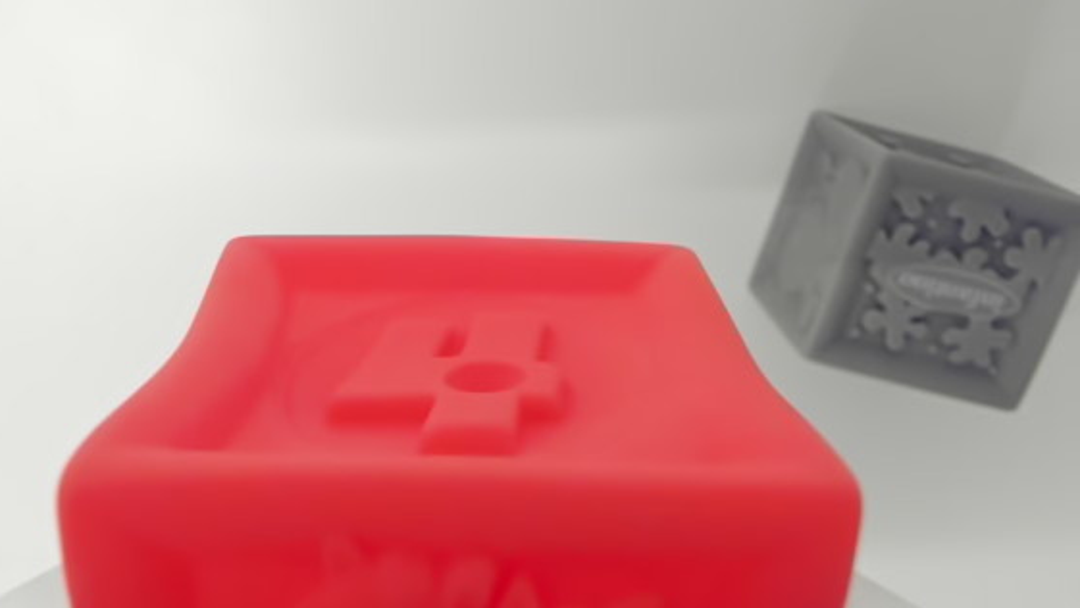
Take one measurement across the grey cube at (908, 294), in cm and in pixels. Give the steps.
Real span ≈ 6.6 cm
Edge pixels: (886, 378), (950, 146)
Span in pixels = √((950 − 886)² + (378 − 146)²) = 241 px
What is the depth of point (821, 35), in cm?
27.2
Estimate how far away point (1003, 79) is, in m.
0.275
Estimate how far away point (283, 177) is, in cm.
28.5
